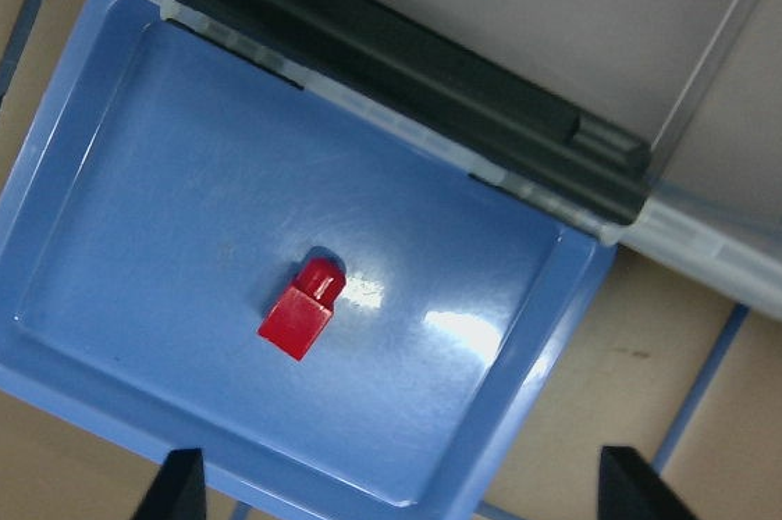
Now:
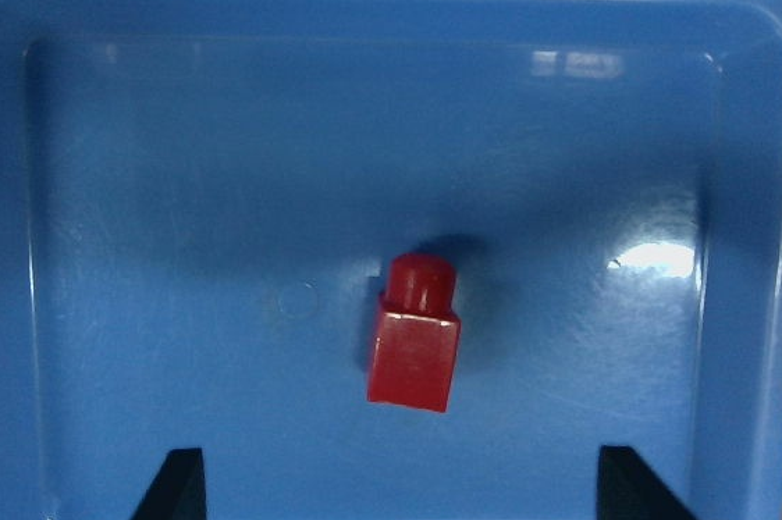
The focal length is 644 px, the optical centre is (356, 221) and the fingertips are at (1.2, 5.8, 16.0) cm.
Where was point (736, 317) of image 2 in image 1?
[499, 388]
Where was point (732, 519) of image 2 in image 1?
[440, 512]
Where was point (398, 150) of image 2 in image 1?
[348, 196]
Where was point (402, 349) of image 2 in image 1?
[291, 313]
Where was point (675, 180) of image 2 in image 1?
[505, 291]
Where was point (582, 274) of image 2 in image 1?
[423, 321]
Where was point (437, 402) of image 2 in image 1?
[297, 355]
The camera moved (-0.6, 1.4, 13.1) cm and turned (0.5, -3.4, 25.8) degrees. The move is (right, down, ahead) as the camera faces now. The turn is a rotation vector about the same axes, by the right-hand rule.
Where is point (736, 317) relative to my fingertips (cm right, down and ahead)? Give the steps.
Same point in image 1: (499, 388)
Lens distortion: small
Corrected for the turn = (499, 388) rotated by (-0.5, 3.4, -25.8) degrees = (600, 308)
Parallax in x = 600 - 736 = -136 px
Pixels from centre = 600 - 356 = 244 px
Depth = (focal length · move right - pixels from centre · move ahead) / parallax = (644 · (-0.6) - 244 · 13.1) / (-136) = (-386.4 - 3196.4) / (-136) = -3582.8 / (-136) = 26.3 cm
Right of the camera = (x - centre x) · depth / focal length = (736 - 356) · 26.3 / 644 = 15.5 cm
Down from the camera = (y - centre y) · depth / focal length = (317 - 221) · 26.3 / 644 = 3.9 cm
From the fingertips = (right, down, depth) - fingertips = (15.5, 3.9, 26.3) - (1.2, 5.8, 16.0) = (14.3, -1.9, 10.3) cm
Would the fingertips close on that exact spot? no
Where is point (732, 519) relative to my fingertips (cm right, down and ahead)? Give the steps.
Same point in image 1: (440, 512)
Lens distortion: small
Corrected for the turn = (440, 512) rotated by (-0.5, 3.4, -25.8) degrees = (601, 448)
Parallax in x = 601 - 732 = -131 px
Pixels from centre = 601 - 356 = 245 px
Depth = (focal length · move right - pixels from centre · move ahead) / parallax = (644 · (-0.6) - 245 · 13.1) / (-131) = (-386.4 - 3209.5) / (-131) = -3595.9 / (-131) = 27.4 cm
Right of the camera ≈ 16.1 cm
Down from the camera ≈ 12.8 cm
From the fingertips = (right, down, depth) - fingertips = (16.1, 12.8, 27.4) - (1.2, 5.8, 16.0) = (14.9, 7.0, 11.4) cm
Would the fingertips close on that exact spot? no
